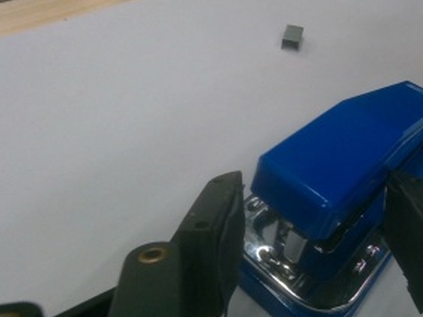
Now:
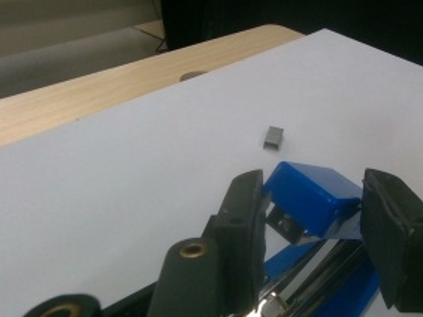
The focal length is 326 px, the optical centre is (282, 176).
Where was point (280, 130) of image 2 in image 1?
[299, 29]
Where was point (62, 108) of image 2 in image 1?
[45, 19]
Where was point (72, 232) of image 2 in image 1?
[64, 131]
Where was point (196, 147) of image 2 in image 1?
[203, 47]
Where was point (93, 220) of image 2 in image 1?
[88, 119]
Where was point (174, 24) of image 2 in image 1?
out of view
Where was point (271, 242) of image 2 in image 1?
hidden
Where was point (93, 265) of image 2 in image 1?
[91, 164]
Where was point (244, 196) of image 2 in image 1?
on the gripper
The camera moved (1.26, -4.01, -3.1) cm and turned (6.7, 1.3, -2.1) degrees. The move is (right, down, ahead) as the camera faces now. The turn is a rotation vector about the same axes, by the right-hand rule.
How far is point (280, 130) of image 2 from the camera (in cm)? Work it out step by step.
In image 1: (299, 29)
Lens distortion: small
With the camera's turn undone = (299, 29) rotated by (-6.7, -1.3, 2.1) degrees = (295, 73)
Parallax in y = 73 - 130 = -57 px
Pixels from centre = 73 - 176 = -103 px
Depth = (focal length * move down - pixels from centre * move ahead) / parallax = (326 * (-4.01) - (-103) * (-3.1)) / (-57) = (-1307.26 - 319.3) / (-57) = -1626.56 / (-57) = 28.5 cm
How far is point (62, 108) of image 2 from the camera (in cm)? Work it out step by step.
In image 1: (45, 19)
Lens distortion: small
With the camera's turn undone = (45, 19) rotated by (-6.7, -1.3, 2.1) degrees = (51, 53)
Parallax in y = 53 - 108 = -55 px
Pixels from centre = 53 - 176 = -123 px
Depth = (focal length * move down - pixels from centre * move ahead) / parallax = (326 * (-4.01) - (-123) * (-3.1)) / (-55) = (-1307.26 - 381.3) / (-55) = -1688.56 / (-55) = 30.7 cm
